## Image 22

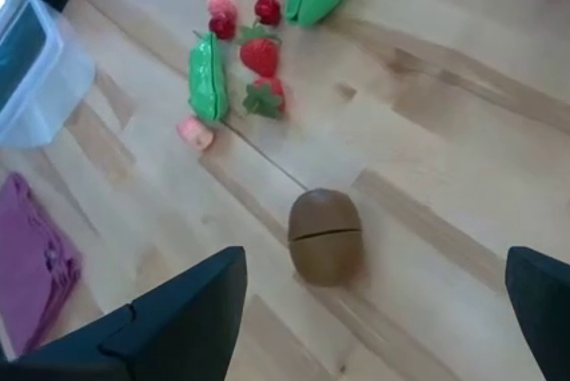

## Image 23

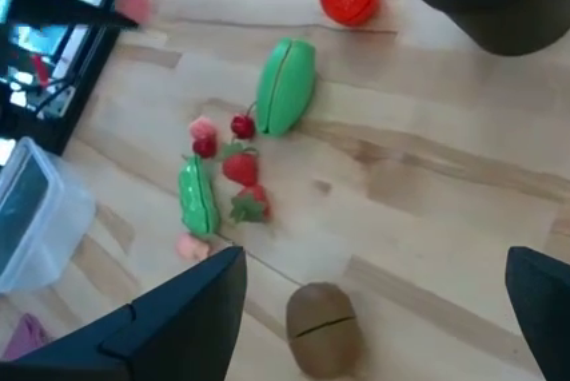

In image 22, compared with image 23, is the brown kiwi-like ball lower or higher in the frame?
Higher
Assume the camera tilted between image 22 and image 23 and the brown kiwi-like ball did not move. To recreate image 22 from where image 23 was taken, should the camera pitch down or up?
Down
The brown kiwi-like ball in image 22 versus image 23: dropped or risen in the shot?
Risen
